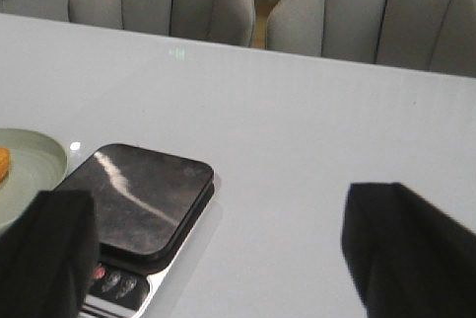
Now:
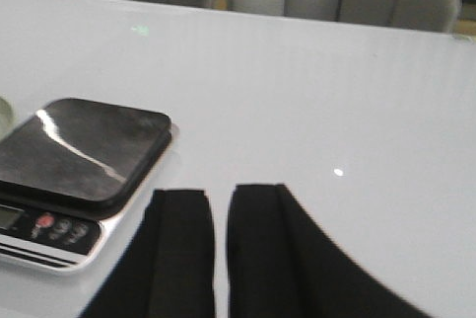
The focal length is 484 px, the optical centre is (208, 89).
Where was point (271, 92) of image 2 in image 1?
[309, 138]
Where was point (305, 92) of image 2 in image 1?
[343, 139]
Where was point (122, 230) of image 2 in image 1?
[169, 285]
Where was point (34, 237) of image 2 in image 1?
[87, 287]
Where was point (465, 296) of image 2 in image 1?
out of view
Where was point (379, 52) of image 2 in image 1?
[419, 98]
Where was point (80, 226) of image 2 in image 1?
[129, 280]
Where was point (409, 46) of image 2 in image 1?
[449, 92]
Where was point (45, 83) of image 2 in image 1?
[93, 123]
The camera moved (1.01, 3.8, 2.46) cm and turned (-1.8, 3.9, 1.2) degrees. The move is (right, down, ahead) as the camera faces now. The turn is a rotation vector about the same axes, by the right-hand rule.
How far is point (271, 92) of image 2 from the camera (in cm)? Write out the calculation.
In image 1: (309, 138)
Lens distortion: small
Without the rotation = (309, 138) rotated by (1.8, -3.9, -1.2) degrees = (276, 120)
Disparity in y = 120 − 92 = 28 px
Pixels from centre = 120 − 89 = 31 px
Depth = (focal length × move down − pixels from centre × move ahead) / disparity = (484 × 3.8 − 31 × 2.46) / 28 = (1839.2 − 76.26) / 28 = 1762.94 / 28 = 63.0 cm
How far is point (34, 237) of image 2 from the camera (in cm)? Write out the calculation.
In image 1: (87, 287)
Lens distortion: small
Without the rotation = (87, 287) rotated by (1.8, -3.9, -1.2) degrees = (57, 276)
Disparity in y = 276 − 237 = 39 px
Pixels from centre = 276 − 89 = 187 px
Depth = (focal length × move down − pixels from centre × move ahead) / disparity = (484 × 3.8 − 187 × 2.46) / 39 = (1839.2 − 460.02) / 39 = 1379.18 / 39 = 35.4 cm
